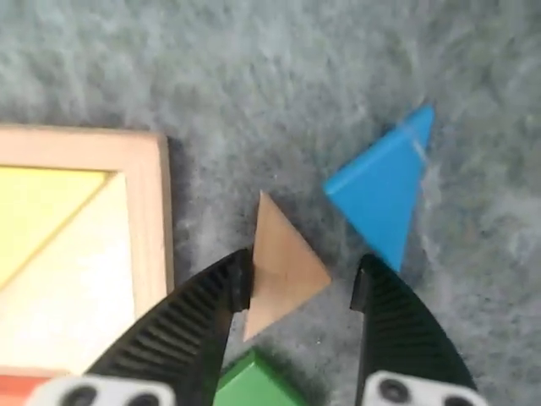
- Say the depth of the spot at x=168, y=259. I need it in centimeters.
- Close to 12 centimeters.
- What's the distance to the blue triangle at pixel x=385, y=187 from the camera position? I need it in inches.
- Close to 4 inches.
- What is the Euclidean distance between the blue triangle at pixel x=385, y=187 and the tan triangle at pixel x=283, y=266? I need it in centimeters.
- It comes to 4 centimeters.
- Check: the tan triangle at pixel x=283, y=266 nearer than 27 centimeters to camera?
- Yep
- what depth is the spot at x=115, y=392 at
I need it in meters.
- It's roughly 0.07 meters from the lens.
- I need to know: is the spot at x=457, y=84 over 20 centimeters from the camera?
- Nope
